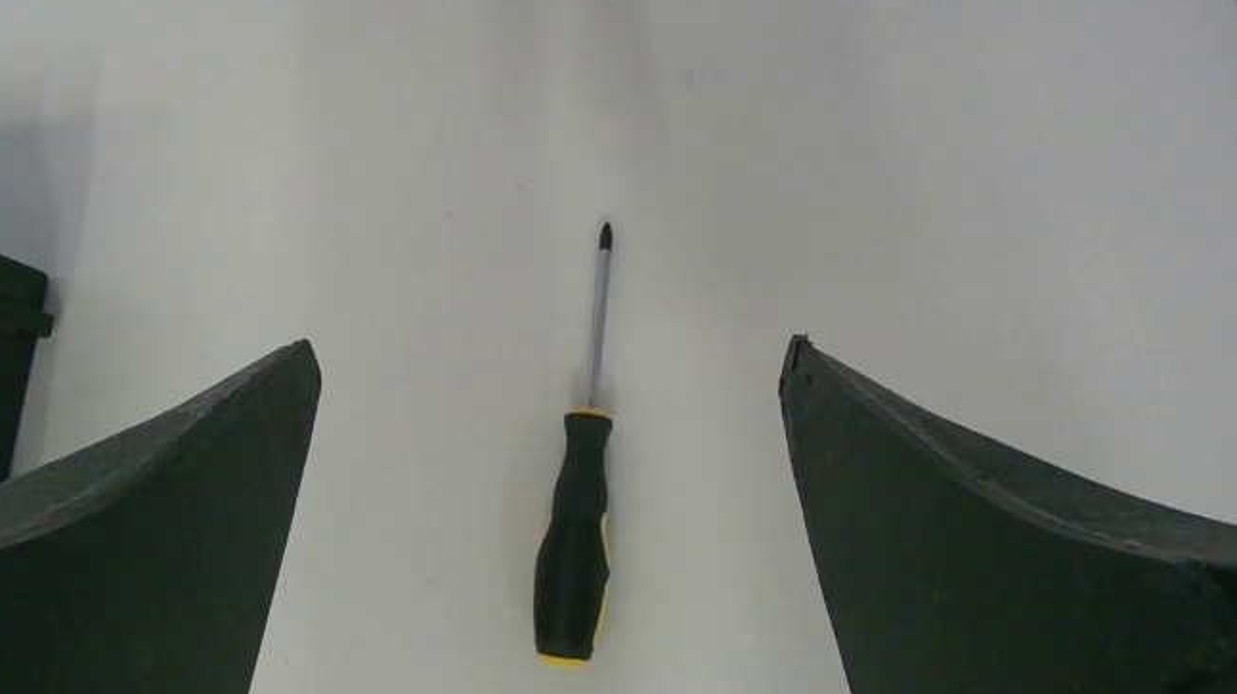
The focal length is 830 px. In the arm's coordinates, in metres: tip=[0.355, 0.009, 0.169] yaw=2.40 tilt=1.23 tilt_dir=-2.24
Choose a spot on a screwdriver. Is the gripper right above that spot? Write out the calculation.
Screwdriver: at (585, 442)
Spot straight below the gripper: (631, 455)
Error right in the image ≈ -0.014 m
Error up in the image ≈ 0.003 m
Image right, in the arm's axes = (cos(yaw), sin(yaw)) = (cos(2.40), sin(2.40)) = (-0.737, 0.675)
Image up, in the arm's axes = (-sin(yaw), cos(yaw)) = (-0.675, -0.737)
Move = error right × image right + error up × image up = -0.014 × (-0.737, 0.675) + 0.003 × (-0.675, -0.737) = (0.008, -0.012) m
Target = tip + move = (0.355, 0.009) + (0.008, -0.012) = (0.363, -0.003) m
Distance to move = √(0.008² + (-0.012)²) = 0.014 m
Lined up (within 0.02 m)? 0.014 < 0.02, so yes
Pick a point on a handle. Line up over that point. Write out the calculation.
Handle: at (574, 543)
Spot straight below the gripper: (631, 455)
Error right in the image ≈ -0.018 m
Error up in the image ≈ -0.030 m
Image right, in the arm's axes = (cos(yaw), sin(yaw)) = (cos(2.40), sin(2.40)) = (-0.737, 0.675)
Image up, in the arm's axes = (-sin(yaw), cos(yaw)) = (-0.675, -0.737)
Move = error right × image right + error up × image up = -0.018 × (-0.737, 0.675) + (-0.030) × (-0.675, -0.737) = (0.034, 0.010) m
Target = tip + move = (0.355, 0.009) + (0.034, 0.010) = (0.389, 0.019) m
Distance to move = √(0.034² + 0.010²) = 0.035 m
Lined up before the move (within 0.02 m)? 0.035 ≥ 0.02, so no
